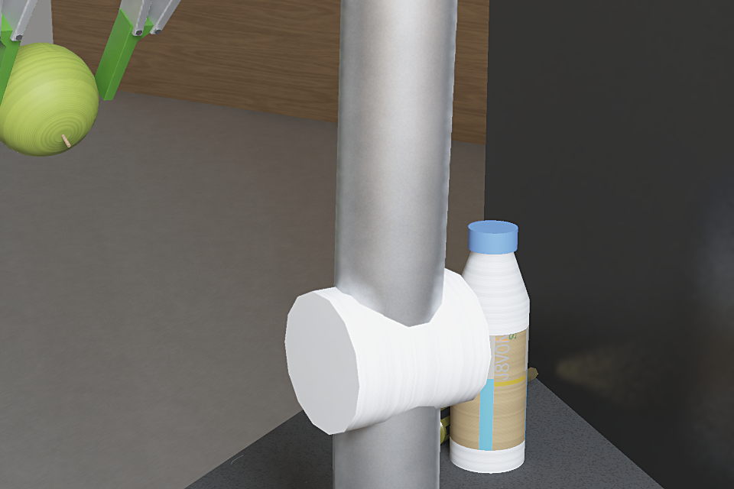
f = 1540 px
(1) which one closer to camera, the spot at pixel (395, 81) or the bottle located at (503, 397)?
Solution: spot at pixel (395, 81)
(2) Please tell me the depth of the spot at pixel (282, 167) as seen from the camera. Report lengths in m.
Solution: 5.13
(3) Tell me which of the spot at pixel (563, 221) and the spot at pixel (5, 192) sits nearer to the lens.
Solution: spot at pixel (563, 221)
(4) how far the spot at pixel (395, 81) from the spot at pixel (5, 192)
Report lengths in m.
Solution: 4.29
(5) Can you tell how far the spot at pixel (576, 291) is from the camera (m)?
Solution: 1.03
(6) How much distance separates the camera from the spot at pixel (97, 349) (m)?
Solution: 3.43
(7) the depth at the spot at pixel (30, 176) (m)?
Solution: 5.00
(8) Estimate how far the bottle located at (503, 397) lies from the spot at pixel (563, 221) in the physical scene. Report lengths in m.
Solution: 0.16
